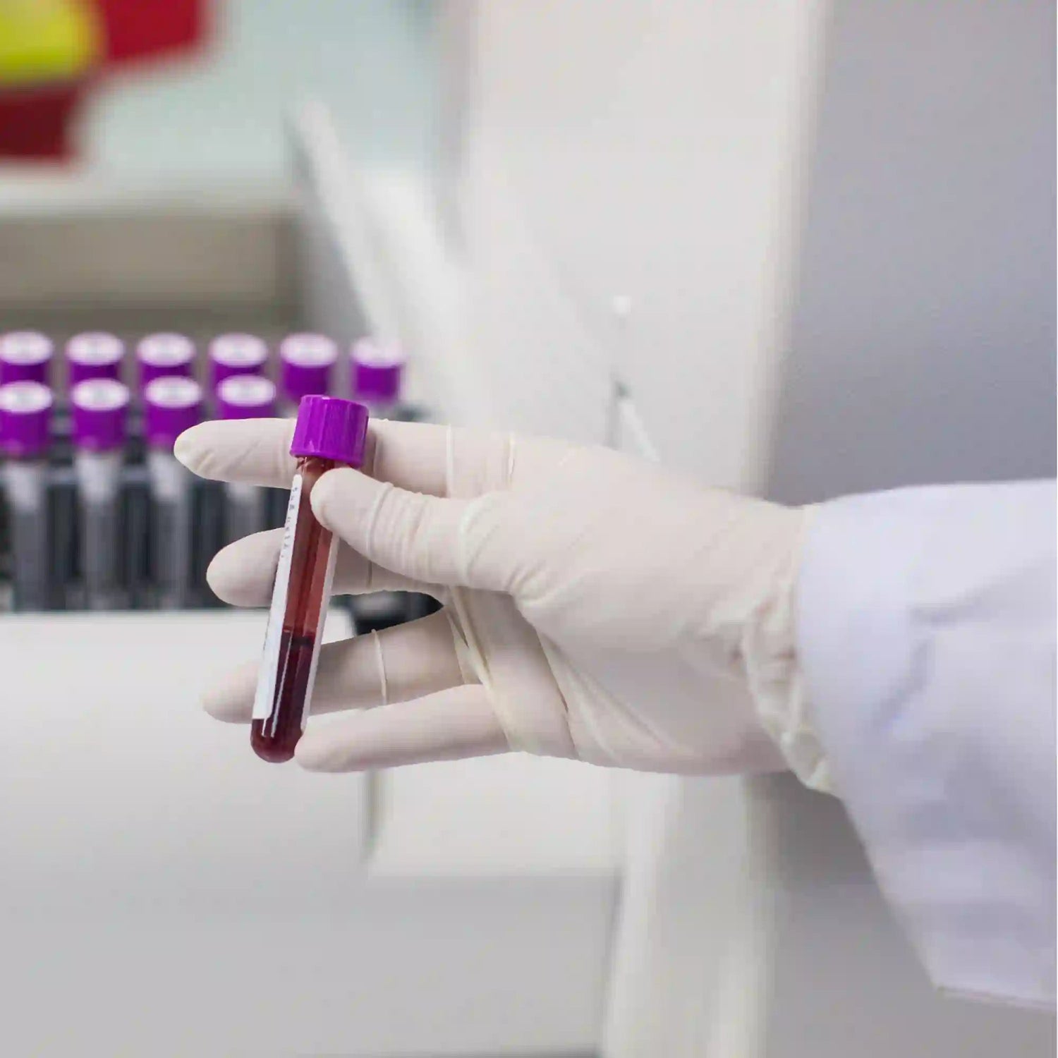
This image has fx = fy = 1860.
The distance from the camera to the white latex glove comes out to 40.7 centimetres.
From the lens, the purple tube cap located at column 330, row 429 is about 41.5 centimetres away.
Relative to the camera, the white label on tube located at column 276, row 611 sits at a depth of 40.7 centimetres.
